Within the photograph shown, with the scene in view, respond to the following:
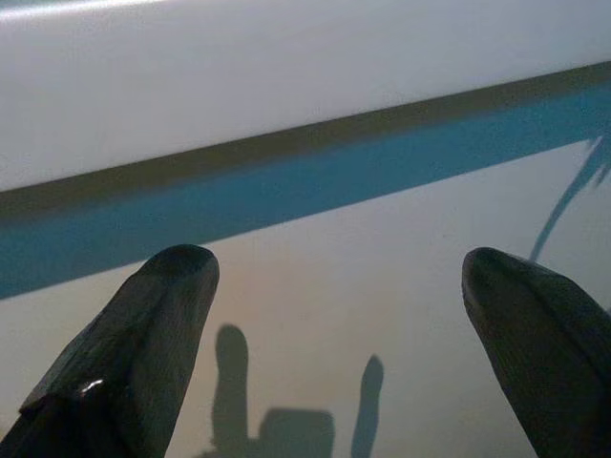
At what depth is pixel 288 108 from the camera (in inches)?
3.71

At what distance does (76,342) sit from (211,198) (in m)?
0.065

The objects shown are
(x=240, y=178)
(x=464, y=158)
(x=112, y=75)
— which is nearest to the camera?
(x=112, y=75)

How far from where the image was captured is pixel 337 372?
8.18 inches

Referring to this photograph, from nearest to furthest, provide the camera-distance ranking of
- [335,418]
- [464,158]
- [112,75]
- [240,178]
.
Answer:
[112,75], [240,178], [464,158], [335,418]

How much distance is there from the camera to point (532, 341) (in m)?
0.072

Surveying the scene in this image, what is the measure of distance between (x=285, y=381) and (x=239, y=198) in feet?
0.372

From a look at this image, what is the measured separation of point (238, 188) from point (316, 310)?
7.5cm

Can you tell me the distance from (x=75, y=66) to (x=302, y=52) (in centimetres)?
4.7

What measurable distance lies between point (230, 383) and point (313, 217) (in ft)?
0.314

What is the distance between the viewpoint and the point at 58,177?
0.087 metres

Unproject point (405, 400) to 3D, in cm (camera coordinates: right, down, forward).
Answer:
(6.3, 11.1, 25.1)

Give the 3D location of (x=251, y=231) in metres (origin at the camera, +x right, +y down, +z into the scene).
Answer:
(-0.020, 0.001, 0.135)

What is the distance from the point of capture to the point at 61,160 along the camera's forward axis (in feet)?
0.278

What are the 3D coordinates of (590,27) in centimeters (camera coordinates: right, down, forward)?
(7.8, -5.6, 10.7)

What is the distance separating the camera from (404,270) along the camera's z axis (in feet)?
0.581

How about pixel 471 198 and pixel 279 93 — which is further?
pixel 471 198

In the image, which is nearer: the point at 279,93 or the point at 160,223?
the point at 279,93

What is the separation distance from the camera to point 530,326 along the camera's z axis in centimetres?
7.3

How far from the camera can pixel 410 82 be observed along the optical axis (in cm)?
10.1

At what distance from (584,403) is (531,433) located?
1.9 cm

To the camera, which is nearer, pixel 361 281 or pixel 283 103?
pixel 283 103

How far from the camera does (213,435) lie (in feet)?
0.665
